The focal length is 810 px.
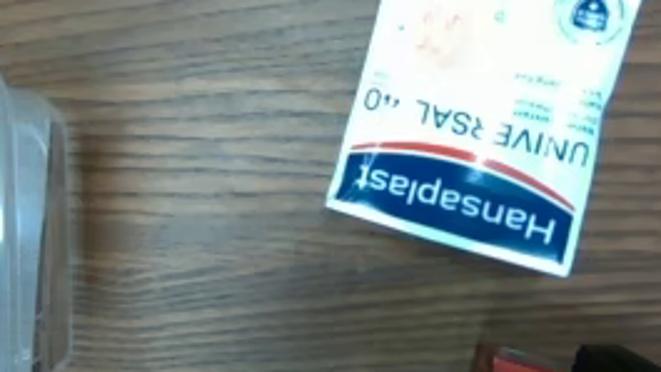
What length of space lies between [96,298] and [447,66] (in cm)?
16.0

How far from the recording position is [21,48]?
312mm

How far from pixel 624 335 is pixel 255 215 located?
13.6 cm

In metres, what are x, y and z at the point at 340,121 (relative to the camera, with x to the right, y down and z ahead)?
(0.003, -0.025, 0.313)

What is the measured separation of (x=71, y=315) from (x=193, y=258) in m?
0.06

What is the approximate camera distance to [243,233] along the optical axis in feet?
1.03

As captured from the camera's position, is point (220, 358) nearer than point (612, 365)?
No

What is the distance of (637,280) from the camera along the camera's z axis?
316mm

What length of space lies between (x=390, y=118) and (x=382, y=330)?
3.37 inches

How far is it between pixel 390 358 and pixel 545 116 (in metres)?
0.11

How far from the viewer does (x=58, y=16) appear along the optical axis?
31.1cm

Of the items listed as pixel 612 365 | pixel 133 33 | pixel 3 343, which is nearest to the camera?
pixel 612 365

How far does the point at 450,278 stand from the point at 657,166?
0.08m

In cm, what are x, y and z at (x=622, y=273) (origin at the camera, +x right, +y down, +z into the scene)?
(10.0, 2.9, 31.6)

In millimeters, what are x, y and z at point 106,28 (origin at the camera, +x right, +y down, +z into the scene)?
(-90, -63, 311)

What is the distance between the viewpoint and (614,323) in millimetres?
317

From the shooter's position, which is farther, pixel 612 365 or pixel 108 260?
pixel 108 260

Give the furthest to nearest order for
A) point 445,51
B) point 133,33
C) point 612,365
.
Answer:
point 133,33
point 445,51
point 612,365

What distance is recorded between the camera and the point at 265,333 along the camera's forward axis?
0.32 metres

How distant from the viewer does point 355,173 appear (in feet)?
0.91

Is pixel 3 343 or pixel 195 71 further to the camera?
pixel 195 71

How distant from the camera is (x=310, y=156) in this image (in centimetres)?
31.4

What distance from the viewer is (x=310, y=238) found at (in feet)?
1.03
